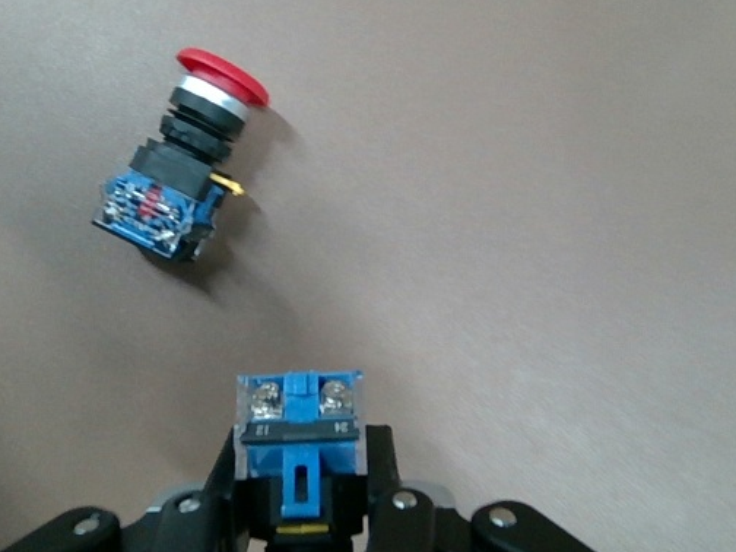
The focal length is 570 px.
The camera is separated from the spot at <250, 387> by 0.141 meters.
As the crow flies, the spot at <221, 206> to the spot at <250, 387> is 0.109 meters.
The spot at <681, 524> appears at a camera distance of 0.222 meters.
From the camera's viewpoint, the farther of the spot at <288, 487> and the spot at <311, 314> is the spot at <311, 314>.
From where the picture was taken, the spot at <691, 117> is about 0.231 meters away.
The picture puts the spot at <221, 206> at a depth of 0.229 meters.
